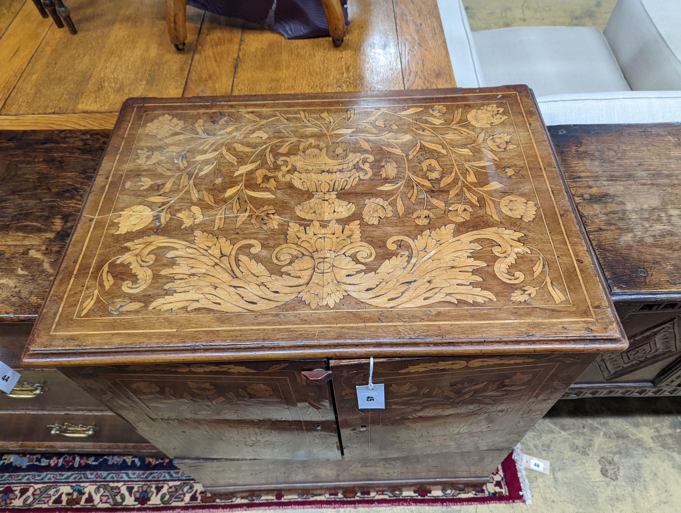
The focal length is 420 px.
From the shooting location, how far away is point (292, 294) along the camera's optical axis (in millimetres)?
659

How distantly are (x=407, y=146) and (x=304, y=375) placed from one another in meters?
0.49

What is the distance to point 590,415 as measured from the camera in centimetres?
135

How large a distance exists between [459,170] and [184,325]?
56cm

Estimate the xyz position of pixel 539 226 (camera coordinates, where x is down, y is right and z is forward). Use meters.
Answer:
(-0.05, 0.34, 0.72)

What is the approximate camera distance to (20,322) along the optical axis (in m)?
0.74

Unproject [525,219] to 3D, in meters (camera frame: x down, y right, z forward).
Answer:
(-0.07, 0.32, 0.73)

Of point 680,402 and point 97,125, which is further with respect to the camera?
point 680,402

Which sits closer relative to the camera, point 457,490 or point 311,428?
point 311,428

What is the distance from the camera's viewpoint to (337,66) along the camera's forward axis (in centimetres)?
115

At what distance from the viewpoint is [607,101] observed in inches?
40.6

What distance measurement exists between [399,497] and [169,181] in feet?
3.57

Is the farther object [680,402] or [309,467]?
[680,402]

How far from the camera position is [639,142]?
946 mm

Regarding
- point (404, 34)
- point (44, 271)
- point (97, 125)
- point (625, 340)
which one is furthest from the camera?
point (404, 34)

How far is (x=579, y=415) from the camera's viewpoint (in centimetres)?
135

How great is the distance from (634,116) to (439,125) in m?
0.52

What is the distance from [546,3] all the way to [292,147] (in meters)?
2.61

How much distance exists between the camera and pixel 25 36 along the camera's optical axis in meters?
1.25

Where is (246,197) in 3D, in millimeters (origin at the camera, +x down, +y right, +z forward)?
(-111, -175, 779)

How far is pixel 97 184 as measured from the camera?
0.80m

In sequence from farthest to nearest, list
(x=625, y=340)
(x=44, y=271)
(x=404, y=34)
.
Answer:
(x=404, y=34) → (x=44, y=271) → (x=625, y=340)

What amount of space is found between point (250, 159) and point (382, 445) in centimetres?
69
